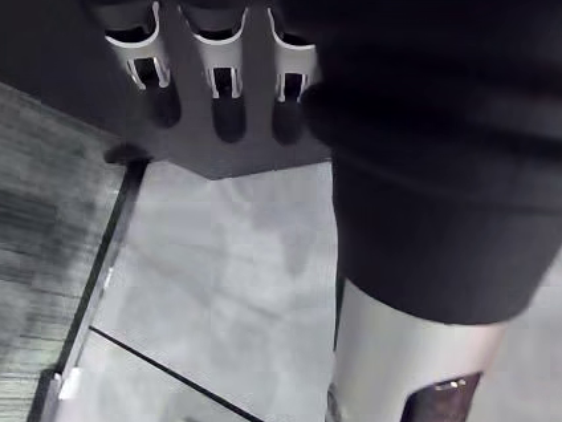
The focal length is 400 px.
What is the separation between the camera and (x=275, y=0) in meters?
0.061

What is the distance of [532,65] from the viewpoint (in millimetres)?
43

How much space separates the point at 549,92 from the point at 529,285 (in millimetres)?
33

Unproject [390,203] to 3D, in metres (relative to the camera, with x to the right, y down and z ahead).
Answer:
(0.016, -0.001, 0.058)

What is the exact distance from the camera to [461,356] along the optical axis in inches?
2.73

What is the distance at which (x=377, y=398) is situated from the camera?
0.080m

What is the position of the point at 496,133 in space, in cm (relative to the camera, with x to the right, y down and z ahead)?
(2.6, -1.0, 4.7)

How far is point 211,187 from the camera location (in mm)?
662

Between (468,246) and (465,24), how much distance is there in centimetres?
3.0

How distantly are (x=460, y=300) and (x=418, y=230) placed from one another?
14mm

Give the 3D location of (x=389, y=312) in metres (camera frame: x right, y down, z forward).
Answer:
(0.019, 0.017, 0.069)

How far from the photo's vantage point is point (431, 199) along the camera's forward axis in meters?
0.054

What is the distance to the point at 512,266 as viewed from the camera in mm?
58

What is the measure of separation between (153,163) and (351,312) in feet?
2.500

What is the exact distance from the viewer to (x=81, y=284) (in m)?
0.743

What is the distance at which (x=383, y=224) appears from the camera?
0.200 feet

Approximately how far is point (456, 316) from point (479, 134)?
0.103ft
